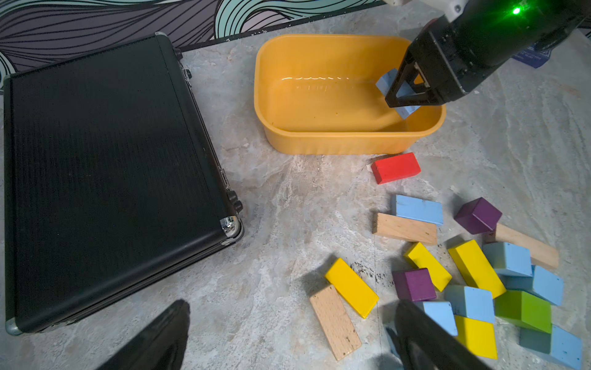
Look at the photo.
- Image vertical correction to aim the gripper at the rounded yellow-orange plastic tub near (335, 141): up
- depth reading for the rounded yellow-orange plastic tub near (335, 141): 263 mm
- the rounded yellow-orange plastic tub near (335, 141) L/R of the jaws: right
